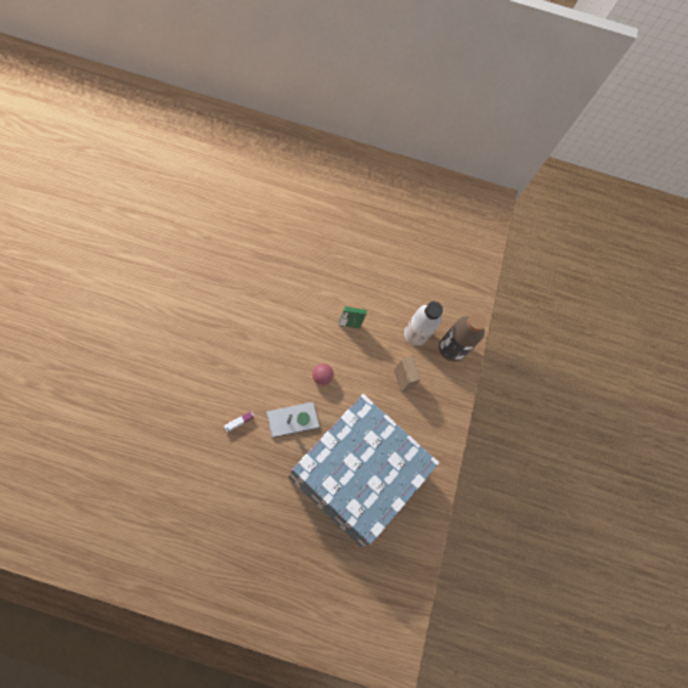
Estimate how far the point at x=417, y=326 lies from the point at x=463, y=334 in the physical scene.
3.2 inches
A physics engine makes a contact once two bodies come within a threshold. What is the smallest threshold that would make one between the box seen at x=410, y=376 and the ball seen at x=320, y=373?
4.6 inches
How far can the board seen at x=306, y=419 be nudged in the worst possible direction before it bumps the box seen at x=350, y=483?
0.8 inches
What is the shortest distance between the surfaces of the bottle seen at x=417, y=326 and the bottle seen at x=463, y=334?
0.9 inches
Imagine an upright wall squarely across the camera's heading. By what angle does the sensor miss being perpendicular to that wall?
22°
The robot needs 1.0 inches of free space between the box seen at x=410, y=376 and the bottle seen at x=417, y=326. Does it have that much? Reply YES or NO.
YES
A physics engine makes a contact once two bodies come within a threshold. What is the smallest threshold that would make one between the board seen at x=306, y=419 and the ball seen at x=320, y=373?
1.3 inches
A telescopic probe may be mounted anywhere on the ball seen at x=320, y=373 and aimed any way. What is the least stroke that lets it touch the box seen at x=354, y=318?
3.6 inches
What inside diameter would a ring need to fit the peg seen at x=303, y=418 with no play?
0.9 inches
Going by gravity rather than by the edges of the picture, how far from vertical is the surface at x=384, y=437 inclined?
90°
